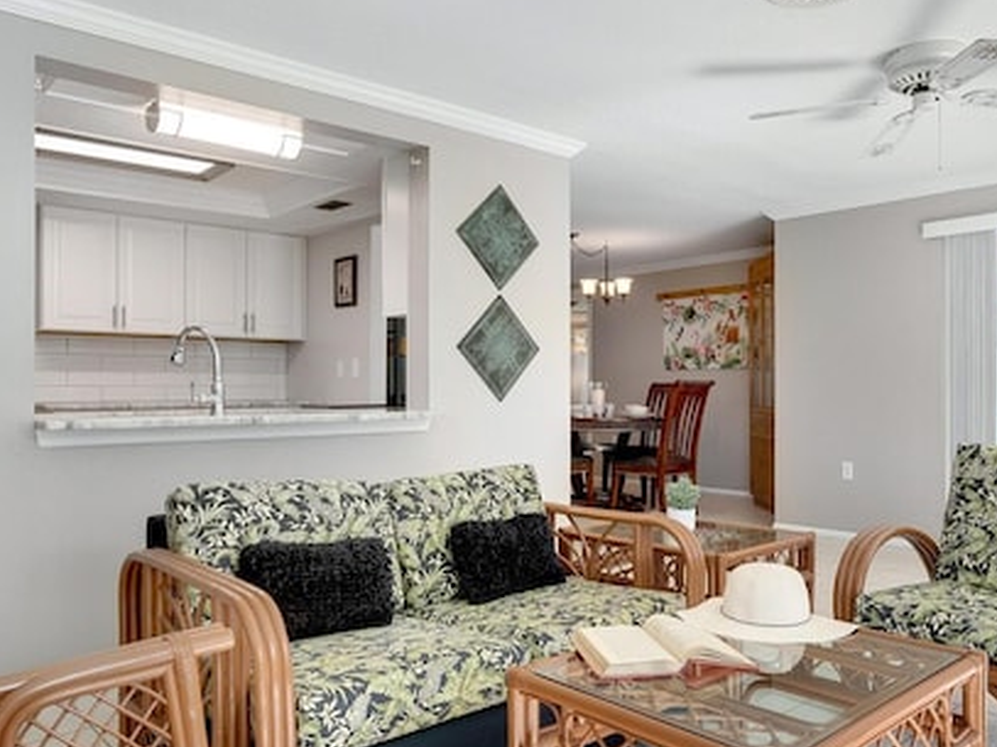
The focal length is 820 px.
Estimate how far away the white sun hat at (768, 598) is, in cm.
177.6
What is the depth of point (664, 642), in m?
1.64
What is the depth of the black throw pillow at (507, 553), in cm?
259.0
